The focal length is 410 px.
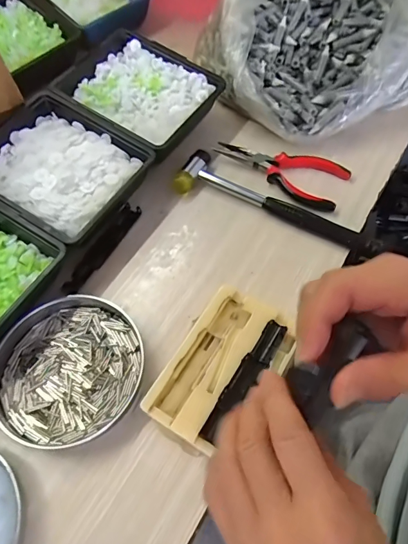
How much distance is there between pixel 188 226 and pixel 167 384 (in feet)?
0.600

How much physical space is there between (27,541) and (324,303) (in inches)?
11.67

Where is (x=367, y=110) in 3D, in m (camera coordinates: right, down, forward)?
(0.194, -0.192, 0.482)

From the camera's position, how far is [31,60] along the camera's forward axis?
56.1 cm

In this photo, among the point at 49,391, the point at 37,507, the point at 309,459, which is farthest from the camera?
the point at 49,391

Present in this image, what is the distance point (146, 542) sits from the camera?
31.0 centimetres

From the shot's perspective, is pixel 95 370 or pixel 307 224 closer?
pixel 95 370

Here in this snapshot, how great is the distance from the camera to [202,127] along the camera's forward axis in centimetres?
53.3

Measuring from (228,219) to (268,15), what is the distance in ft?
0.902

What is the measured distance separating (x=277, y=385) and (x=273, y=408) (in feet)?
0.051

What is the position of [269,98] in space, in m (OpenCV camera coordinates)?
(0.080, -0.211, 0.492)

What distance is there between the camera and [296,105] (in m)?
0.477

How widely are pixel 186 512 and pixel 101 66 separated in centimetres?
49.8

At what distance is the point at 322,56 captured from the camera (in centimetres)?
50.6

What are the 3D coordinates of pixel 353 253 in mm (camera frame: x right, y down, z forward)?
(155, -20, 420)

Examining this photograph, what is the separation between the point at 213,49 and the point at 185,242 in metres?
0.275

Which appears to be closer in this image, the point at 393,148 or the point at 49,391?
the point at 49,391

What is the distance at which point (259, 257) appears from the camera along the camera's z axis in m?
0.430

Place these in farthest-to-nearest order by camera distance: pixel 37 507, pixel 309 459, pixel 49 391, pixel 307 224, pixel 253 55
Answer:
1. pixel 253 55
2. pixel 307 224
3. pixel 49 391
4. pixel 37 507
5. pixel 309 459

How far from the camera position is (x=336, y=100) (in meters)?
0.472

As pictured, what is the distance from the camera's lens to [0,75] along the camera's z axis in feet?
1.402

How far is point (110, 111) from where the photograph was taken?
49.2cm

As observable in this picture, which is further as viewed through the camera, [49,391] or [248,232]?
[248,232]
